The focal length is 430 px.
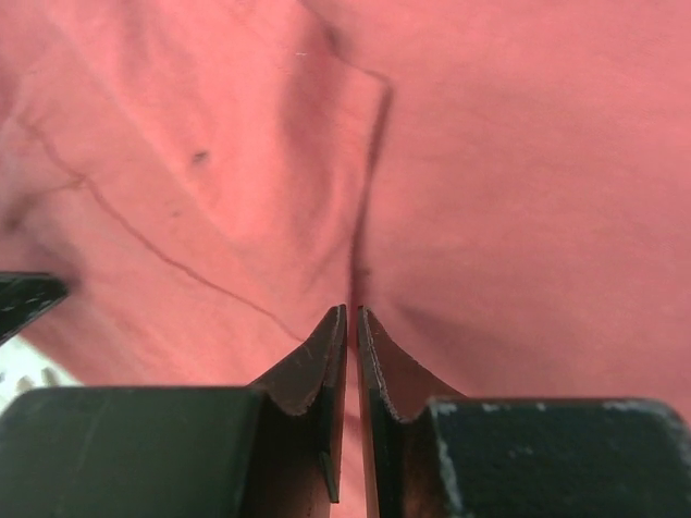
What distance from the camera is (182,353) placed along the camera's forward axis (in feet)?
0.747

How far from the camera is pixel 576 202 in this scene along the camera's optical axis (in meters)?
0.136

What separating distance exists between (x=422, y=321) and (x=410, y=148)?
0.216ft

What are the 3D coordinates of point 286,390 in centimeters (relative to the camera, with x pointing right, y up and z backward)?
(-1.1, -2.4, -7.7)

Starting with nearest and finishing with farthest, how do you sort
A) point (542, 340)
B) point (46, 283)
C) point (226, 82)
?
1. point (542, 340)
2. point (226, 82)
3. point (46, 283)

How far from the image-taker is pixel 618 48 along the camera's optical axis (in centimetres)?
12.3

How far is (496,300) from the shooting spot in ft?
0.502

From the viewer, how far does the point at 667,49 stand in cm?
11.9

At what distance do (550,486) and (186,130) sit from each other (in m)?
0.187

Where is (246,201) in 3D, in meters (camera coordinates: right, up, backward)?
(-0.038, 0.022, -0.165)

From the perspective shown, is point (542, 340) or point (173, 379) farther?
point (173, 379)

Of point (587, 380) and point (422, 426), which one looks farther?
point (587, 380)

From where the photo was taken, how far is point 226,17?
176 millimetres

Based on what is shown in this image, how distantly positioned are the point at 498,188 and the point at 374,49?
0.219 feet

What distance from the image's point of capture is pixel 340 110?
16.2 centimetres

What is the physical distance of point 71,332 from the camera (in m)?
0.266

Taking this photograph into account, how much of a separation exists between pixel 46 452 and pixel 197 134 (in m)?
0.168

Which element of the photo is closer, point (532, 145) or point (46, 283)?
point (532, 145)

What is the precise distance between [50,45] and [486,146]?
22.5 centimetres

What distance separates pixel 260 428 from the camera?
0.033 meters

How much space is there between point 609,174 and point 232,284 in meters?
0.159

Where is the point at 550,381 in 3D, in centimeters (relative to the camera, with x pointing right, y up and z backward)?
(7.3, -4.4, -15.1)

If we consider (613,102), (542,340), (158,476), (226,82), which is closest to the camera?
(158,476)
